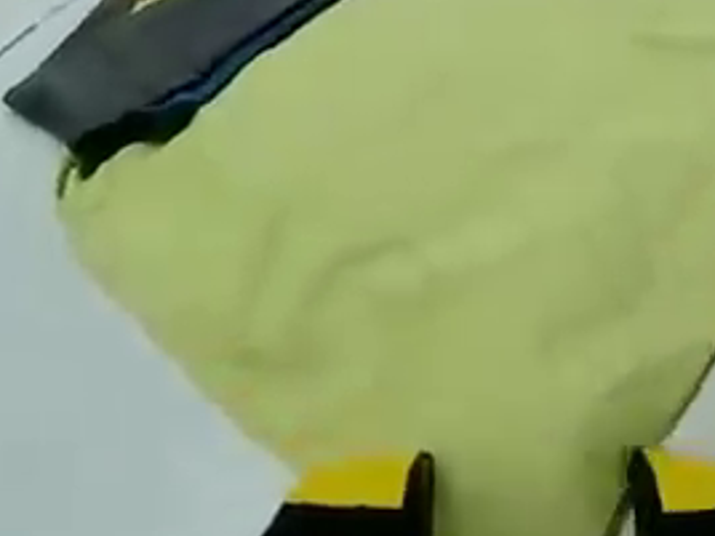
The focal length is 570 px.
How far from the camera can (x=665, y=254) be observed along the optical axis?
143 millimetres

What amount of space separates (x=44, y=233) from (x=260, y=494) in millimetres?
159

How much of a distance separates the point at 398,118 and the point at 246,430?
12.1 cm

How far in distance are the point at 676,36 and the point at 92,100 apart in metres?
0.285

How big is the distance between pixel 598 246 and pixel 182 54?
0.734ft

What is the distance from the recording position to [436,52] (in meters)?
0.224

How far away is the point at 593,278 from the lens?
14.4 cm

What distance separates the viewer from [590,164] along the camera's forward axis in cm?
16.9

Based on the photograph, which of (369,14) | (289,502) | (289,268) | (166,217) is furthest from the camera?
(369,14)

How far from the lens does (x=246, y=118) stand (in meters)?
0.223

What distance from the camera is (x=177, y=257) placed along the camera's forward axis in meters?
0.187

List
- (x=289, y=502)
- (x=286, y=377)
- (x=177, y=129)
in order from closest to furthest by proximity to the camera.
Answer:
(x=289, y=502), (x=286, y=377), (x=177, y=129)

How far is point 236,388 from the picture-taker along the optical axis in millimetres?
154

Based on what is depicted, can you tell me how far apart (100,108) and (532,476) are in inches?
9.78

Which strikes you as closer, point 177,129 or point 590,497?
point 590,497

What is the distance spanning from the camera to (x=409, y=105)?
20.6 cm

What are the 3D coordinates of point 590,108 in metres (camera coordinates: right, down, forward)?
(0.083, -0.058, 0.184)

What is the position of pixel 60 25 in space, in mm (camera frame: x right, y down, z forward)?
(-260, -182, 387)

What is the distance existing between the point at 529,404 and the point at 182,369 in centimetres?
10.0

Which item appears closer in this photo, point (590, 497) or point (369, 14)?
point (590, 497)

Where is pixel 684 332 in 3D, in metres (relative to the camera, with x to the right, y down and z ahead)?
(0.084, 0.018, 0.128)

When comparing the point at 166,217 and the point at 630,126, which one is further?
the point at 166,217

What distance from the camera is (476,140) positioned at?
0.612ft
